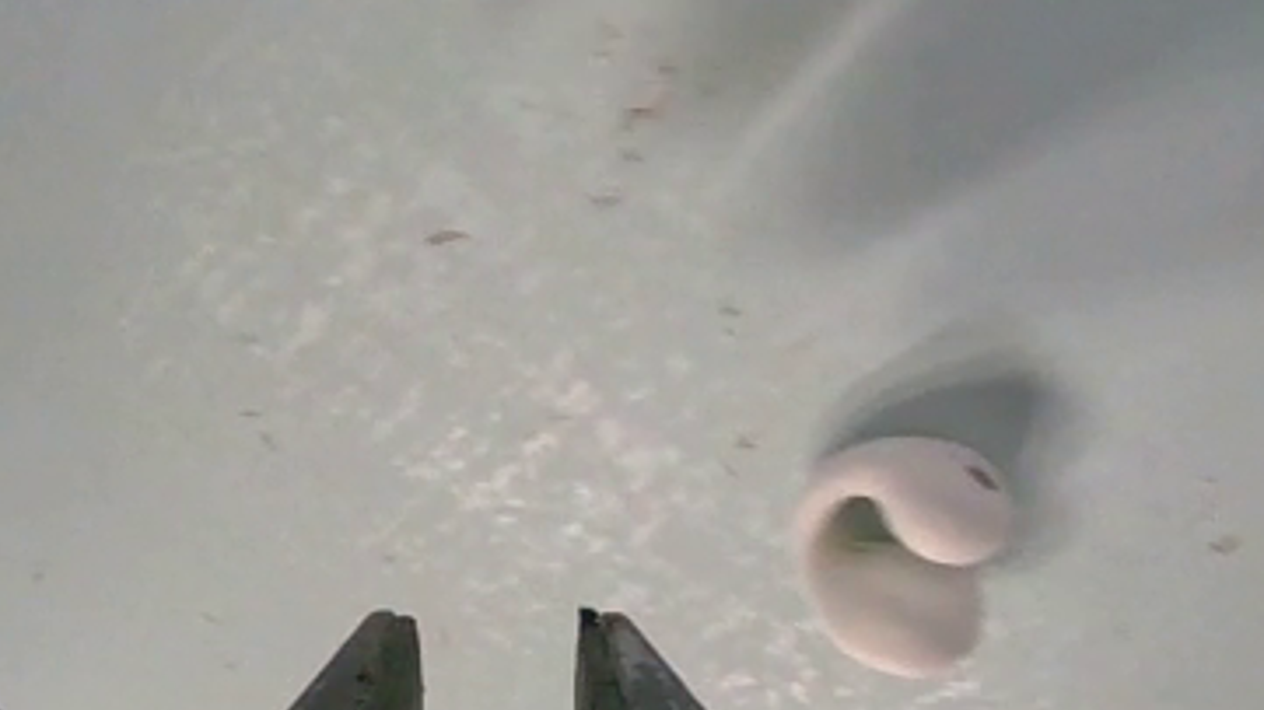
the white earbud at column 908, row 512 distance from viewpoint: 6 inches
